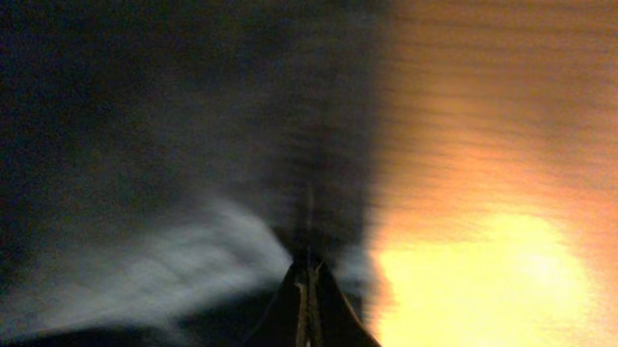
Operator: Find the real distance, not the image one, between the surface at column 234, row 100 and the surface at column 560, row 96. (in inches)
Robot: 3.4 inches
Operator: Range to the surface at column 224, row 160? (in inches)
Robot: 3.7 inches
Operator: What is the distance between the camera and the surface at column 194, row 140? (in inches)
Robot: 3.6 inches
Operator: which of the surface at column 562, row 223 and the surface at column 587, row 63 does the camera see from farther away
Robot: the surface at column 562, row 223
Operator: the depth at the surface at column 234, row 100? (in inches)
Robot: 3.4 inches
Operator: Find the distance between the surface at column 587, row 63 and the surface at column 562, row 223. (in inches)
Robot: 2.1 inches
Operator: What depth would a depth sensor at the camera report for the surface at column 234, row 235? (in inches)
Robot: 4.0 inches
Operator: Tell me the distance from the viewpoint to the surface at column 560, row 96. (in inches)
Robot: 3.3 inches
